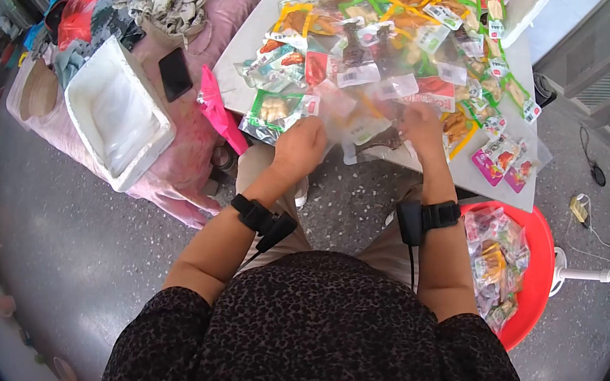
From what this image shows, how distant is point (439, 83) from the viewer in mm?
434

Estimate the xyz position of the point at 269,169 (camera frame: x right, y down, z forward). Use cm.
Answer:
(-5.2, -2.9, 37.4)

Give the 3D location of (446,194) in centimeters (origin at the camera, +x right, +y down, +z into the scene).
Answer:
(20.3, 0.9, 33.5)

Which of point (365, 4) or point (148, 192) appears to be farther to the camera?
point (148, 192)

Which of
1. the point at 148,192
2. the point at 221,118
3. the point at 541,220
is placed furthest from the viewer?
the point at 541,220

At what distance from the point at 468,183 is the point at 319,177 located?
0.571 metres

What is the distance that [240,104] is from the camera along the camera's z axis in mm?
493

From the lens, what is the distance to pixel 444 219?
0.333m

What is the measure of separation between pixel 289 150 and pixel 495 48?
23.44 inches

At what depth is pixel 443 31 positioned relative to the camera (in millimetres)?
385

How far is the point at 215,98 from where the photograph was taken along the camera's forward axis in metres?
0.493

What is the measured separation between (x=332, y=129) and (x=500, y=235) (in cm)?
82.2

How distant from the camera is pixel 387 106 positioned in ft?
1.485

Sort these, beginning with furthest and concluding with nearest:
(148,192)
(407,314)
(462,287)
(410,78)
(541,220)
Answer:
1. (541,220)
2. (148,192)
3. (410,78)
4. (462,287)
5. (407,314)

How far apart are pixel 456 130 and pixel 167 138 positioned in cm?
61.4

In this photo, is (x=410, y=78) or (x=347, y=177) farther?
(x=347, y=177)

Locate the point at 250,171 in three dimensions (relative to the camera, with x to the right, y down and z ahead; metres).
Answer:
(-0.109, -0.036, 0.506)

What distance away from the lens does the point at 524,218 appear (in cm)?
75.0

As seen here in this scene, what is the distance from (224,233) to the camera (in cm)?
32.7

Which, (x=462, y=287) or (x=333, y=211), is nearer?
(x=462, y=287)

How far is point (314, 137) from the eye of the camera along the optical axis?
0.370m

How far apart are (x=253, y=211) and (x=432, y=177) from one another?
0.859 ft

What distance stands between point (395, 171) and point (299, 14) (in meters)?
0.647
